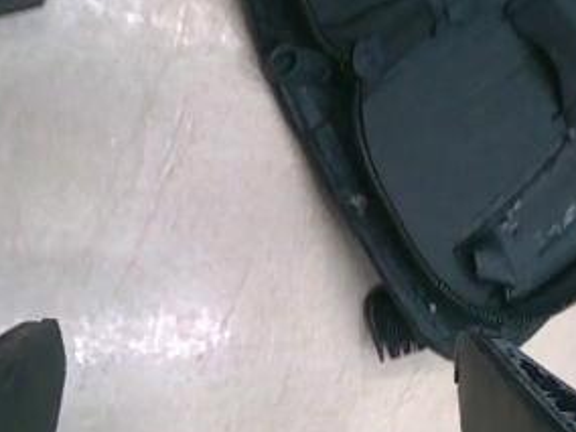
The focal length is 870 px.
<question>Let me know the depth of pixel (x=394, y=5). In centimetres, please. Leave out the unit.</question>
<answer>22.9</answer>
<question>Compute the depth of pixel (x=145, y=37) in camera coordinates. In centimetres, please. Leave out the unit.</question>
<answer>20.4</answer>
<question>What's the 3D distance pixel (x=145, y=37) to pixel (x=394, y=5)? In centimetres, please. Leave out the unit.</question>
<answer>6.8</answer>
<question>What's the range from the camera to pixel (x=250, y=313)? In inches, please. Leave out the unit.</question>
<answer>9.3</answer>
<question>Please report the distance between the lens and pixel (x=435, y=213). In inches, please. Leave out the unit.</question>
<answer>9.5</answer>
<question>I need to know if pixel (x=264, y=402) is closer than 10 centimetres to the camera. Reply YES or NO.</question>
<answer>NO</answer>
